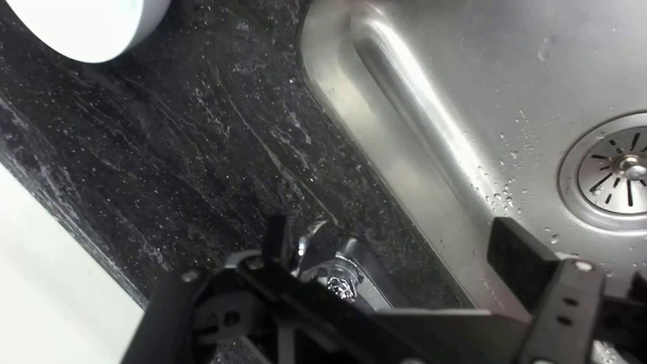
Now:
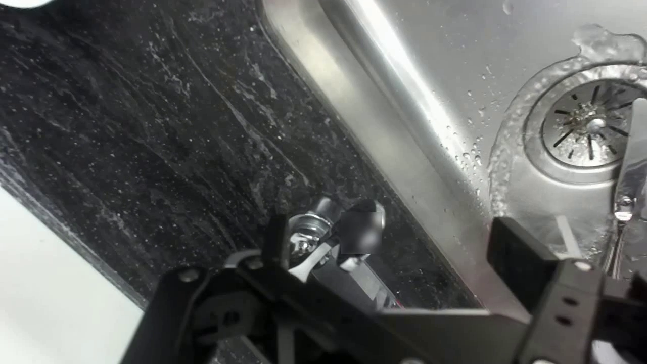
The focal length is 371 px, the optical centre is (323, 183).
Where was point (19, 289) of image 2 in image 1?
[68, 318]
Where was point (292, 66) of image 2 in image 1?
[327, 115]
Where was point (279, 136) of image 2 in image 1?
[311, 179]
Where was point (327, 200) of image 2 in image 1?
[355, 240]
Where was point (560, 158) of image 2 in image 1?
[596, 203]
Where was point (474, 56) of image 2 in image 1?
[508, 100]
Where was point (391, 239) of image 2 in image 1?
[418, 283]
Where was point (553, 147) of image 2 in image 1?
[589, 192]
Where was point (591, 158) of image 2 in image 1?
[630, 205]
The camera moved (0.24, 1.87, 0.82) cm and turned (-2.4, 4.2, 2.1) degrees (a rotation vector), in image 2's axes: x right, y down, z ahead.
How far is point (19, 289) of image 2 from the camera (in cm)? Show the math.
Same point in image 1: (68, 318)
Lens distortion: small
Corrected for the turn = (68, 318) rotated by (2.4, -4.2, -2.1) degrees = (35, 318)
Shift in y = 318 - 289 = 29 px
Pixels from centre = 318 - 183 = 135 px
Depth = (focal length * move down - pixels from centre * move ahead) / shift = (371 * 1.87 - 135 * 0.82) / 29 = (693.77 - 110.7) / 29 = 583.07 / 29 = 20.1 cm
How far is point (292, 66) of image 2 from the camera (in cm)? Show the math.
Same point in image 1: (327, 115)
Lens distortion: small
Corrected for the turn = (327, 115) rotated by (2.4, -4.2, -2.1) degrees = (297, 99)
Shift in y = 99 - 66 = 33 px
Pixels from centre = 99 - 183 = -84 px
Depth = (focal length * move down - pixels from centre * move ahead) / shift = (371 * 1.87 - (-84) * 0.82) / 33 = (693.77 - (-68.88)) / 33 = 762.65 / 33 = 23.1 cm
